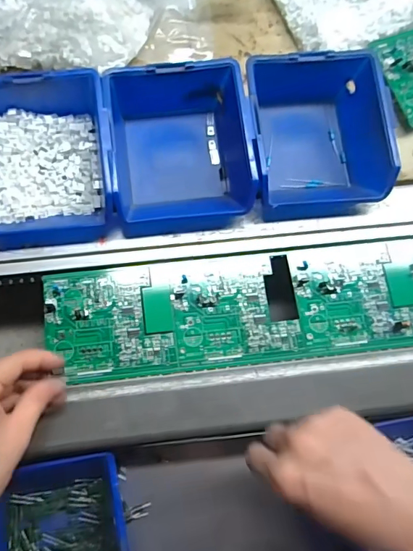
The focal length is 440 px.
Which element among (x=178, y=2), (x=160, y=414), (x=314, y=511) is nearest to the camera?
(x=314, y=511)

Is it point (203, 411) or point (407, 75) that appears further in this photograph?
point (407, 75)

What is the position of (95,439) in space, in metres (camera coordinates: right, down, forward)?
(-0.086, 0.126, 0.337)

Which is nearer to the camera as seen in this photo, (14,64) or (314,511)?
(314,511)

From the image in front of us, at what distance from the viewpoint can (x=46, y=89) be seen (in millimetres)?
365

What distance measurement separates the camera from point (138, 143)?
411 mm

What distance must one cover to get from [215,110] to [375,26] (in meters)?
0.182

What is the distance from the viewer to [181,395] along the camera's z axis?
355 mm

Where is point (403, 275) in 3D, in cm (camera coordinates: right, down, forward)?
(17.6, -0.1, 41.8)

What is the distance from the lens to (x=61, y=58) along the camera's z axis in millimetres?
403

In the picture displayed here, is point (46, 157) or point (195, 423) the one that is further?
point (46, 157)

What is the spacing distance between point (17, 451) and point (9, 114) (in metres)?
0.280

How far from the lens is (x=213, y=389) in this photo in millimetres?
361

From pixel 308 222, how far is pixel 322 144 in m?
0.091

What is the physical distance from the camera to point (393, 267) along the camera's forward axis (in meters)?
0.418

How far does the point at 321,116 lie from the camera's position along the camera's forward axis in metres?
0.438

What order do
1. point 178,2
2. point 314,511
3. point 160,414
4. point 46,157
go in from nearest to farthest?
1. point 314,511
2. point 160,414
3. point 46,157
4. point 178,2

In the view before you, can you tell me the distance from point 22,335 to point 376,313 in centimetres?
34.9

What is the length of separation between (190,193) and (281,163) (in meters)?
0.094

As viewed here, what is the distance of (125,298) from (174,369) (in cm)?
7.4

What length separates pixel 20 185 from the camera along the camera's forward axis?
1.243 ft

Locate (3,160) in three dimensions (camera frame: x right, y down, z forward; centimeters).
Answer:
(-18.2, -10.4, 37.7)

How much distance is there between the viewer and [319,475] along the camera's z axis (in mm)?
274
